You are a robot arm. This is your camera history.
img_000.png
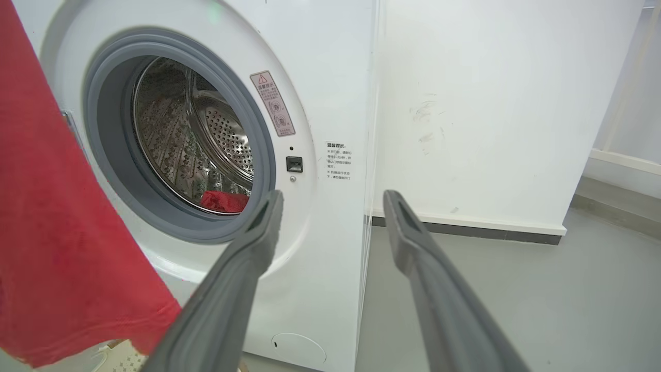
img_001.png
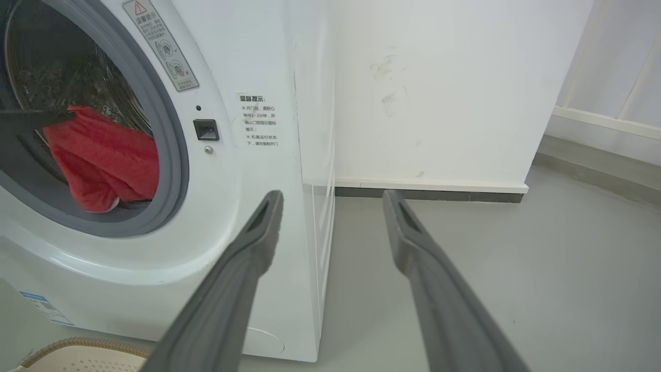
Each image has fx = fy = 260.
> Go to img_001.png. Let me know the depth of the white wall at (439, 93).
The white wall at (439, 93) sits about 0.756 m away.
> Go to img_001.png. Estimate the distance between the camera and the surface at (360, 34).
0.704 m.
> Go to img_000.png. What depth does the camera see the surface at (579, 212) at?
Estimated at 1.077 m.
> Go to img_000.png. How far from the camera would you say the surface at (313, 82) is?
The depth is 0.285 m.
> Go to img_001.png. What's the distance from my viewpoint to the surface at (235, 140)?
Roughly 0.246 m.
